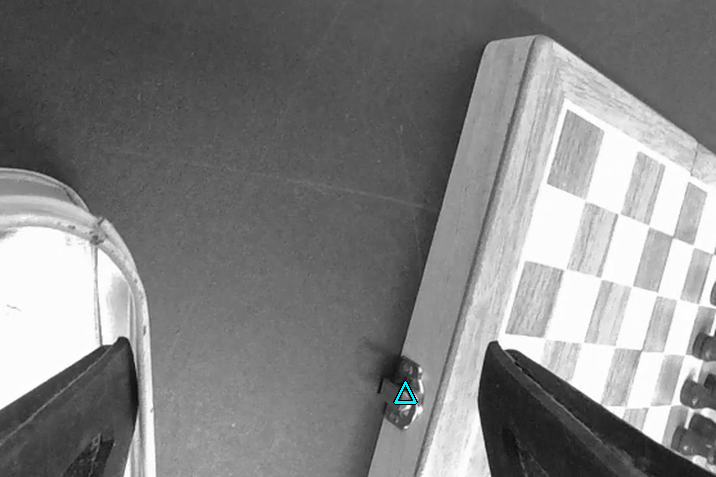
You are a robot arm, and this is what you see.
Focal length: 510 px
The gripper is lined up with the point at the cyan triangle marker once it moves 3.6 centimetres right and 7.6 centimetres down.
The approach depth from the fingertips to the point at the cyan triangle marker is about 6.8 centimetres.
